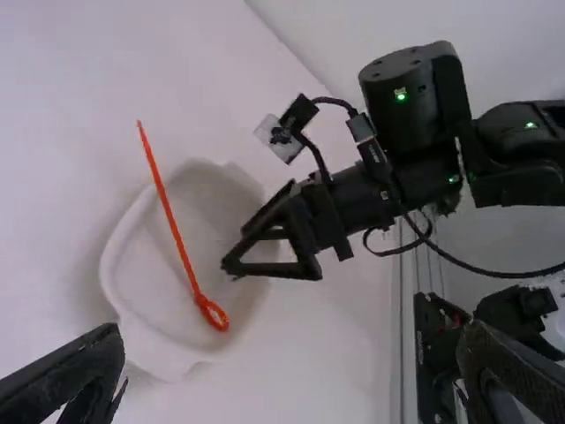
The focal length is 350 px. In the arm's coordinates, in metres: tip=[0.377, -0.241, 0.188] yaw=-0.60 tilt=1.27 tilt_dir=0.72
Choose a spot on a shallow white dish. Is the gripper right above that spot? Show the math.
Shallow white dish: at (119, 256)
Going straight down, the gripper lands: below the picture
Offset right in the picture ≈ -0.025 m
Offset up in the picture ≈ 0.126 m
Picture right, in the arm's axes = (cos(yaw), sin(yaw)) = (cos(-0.60), sin(-0.60)) = (0.825, -0.565)
Picture up, in the arm's axes = (-sin(yaw), cos(yaw)) = (0.565, 0.825)
Move = offset right · picture right + offset up · picture up = -0.025 · (0.825, -0.565) + 0.126 · (0.565, 0.825) = (0.051, 0.118) m
Goal = tip + move = (0.377, -0.241) + (0.051, 0.118) = (0.428, -0.123) m
Length of the move = √(0.051² + 0.118²) = 0.129 m
Lined up (within 0.02 m)? 0.129 ≥ 0.02, so no
